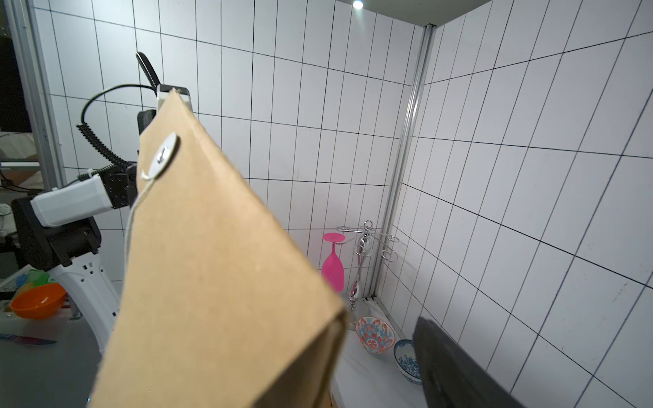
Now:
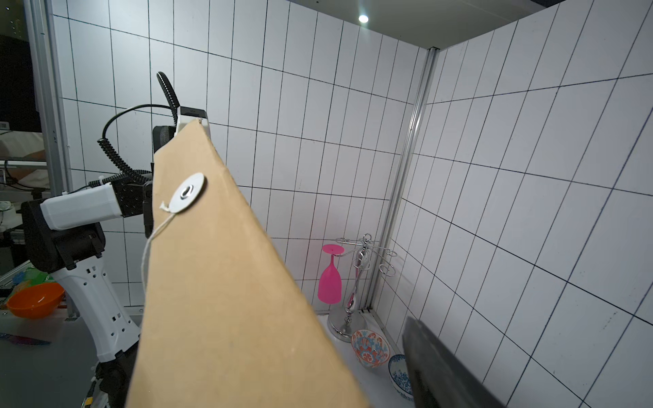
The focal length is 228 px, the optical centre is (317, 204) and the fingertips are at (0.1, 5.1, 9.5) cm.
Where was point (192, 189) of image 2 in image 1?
[167, 150]
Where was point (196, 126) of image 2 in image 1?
[173, 97]
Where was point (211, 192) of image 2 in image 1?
[183, 148]
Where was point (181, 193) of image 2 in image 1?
[158, 158]
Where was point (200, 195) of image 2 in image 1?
[174, 154]
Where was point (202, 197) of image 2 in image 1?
[176, 156]
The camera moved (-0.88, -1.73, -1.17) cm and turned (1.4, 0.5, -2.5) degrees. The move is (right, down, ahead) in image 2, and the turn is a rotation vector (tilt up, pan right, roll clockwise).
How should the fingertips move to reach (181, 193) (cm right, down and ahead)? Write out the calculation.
Match in image 1: (158, 158)
Lens distortion: small
With the camera's turn undone = (158, 158) rotated by (-1.4, -0.5, 2.5) degrees = (158, 157)
Shift in y = 157 - 193 = -36 px
Pixels from centre = 157 - 204 = -47 px
Depth = (focal length * move down - pixels from centre * move ahead) / shift = (228 * (-1.73) - (-47) * (-1.17)) / (-36) = (-394.44 - 54.99) / (-36) = -449.43 / (-36) = 12.5 cm
Right of the camera = (x - centre x) * depth / focal length = (181 - 317) * 12.5 / 228 = -7.5 cm
Down from the camera = (y - centre y) * depth / focal length = (193 - 204) * 12.5 / 228 = -0.6 cm
Offset = (right, down, depth) - fingertips = (-7.5, -0.6, 12.5) - (0.1, 5.1, 9.5) = (-7.6, -5.7, 3.0) cm
Is that point where the fingertips would close? no
